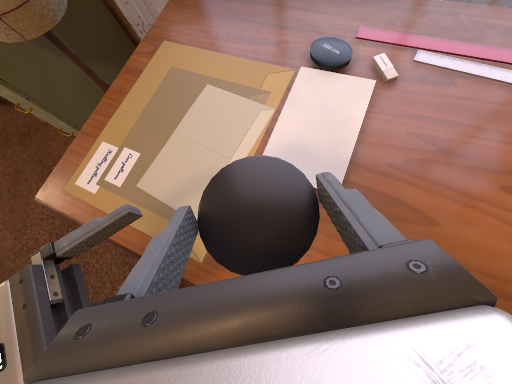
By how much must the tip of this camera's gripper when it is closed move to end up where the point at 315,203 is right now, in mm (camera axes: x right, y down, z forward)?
(40, 0, -11)

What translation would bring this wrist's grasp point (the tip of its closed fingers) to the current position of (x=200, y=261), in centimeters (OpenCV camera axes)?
(-9.4, 11.2, 22.1)

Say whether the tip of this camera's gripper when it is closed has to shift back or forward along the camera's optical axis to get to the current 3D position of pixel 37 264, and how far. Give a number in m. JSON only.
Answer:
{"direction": "forward", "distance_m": 0.033}

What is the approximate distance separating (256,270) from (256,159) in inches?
2.99

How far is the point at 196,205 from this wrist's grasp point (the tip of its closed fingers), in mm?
276

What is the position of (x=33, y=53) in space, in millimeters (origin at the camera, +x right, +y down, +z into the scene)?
(-928, -578, 908)

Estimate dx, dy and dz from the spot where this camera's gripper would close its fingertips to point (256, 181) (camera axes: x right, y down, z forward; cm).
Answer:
(0.1, -1.4, 0.1)

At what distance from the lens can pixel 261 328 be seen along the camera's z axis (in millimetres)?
50

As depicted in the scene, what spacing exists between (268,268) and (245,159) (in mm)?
77

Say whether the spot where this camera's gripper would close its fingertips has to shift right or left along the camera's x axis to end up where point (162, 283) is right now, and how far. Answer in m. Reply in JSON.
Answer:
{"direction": "left", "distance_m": 0.042}

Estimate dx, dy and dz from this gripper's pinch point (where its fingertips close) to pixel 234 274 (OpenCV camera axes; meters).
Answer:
(-0.034, 0.129, 0.206)

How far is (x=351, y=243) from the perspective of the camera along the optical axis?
9.8 centimetres

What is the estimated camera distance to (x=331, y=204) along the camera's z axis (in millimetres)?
118

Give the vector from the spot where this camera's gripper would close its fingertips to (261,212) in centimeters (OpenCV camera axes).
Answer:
(0.5, 0.7, -0.7)

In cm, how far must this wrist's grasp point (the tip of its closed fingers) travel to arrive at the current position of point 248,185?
1.2

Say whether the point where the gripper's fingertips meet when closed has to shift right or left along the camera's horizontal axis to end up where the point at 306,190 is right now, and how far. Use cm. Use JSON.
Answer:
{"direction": "right", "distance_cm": 3.5}

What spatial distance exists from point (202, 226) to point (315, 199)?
7.8 centimetres

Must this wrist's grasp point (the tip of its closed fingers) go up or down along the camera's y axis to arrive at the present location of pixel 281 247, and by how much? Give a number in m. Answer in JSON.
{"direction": "down", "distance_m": 0.028}

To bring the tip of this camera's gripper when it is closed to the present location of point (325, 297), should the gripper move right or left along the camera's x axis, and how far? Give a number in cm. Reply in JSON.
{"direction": "right", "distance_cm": 1.8}

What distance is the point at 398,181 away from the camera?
1.185 feet
